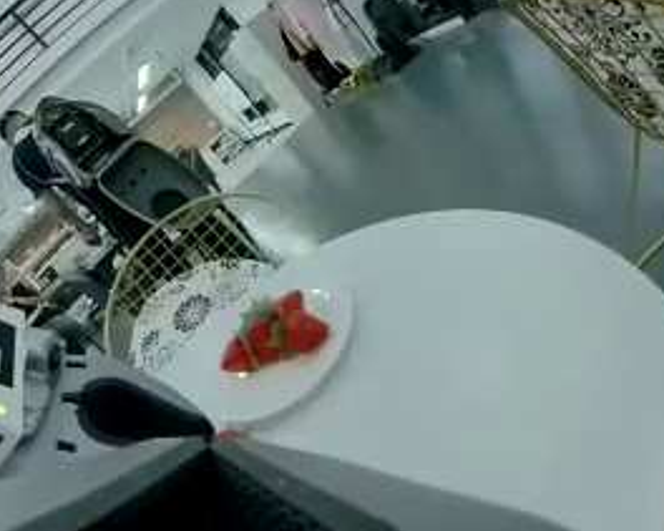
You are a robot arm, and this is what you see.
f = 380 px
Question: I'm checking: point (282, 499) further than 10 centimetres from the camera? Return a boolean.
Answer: false

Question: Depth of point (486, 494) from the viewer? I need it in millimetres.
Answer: around 237 millimetres

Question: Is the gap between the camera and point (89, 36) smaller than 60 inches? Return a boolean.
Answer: false

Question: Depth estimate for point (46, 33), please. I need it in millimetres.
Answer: around 3048 millimetres

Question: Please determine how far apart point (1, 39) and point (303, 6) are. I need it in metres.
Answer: around 3.494 metres

